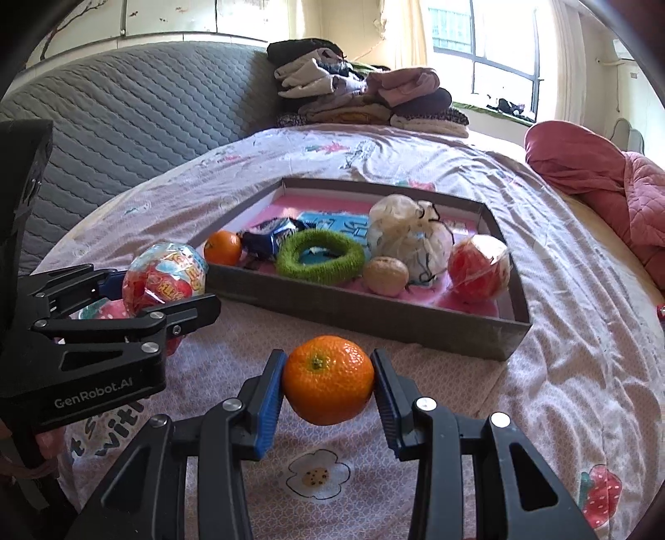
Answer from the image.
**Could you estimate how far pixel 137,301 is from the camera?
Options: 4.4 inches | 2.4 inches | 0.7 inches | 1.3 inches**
4.4 inches

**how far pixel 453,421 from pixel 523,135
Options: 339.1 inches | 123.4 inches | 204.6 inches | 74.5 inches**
123.4 inches

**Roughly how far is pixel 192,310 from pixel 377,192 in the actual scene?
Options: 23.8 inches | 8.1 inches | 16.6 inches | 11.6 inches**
11.6 inches

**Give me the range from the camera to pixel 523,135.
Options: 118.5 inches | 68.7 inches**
68.7 inches

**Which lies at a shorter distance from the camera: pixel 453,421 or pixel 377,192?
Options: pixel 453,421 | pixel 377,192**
pixel 453,421

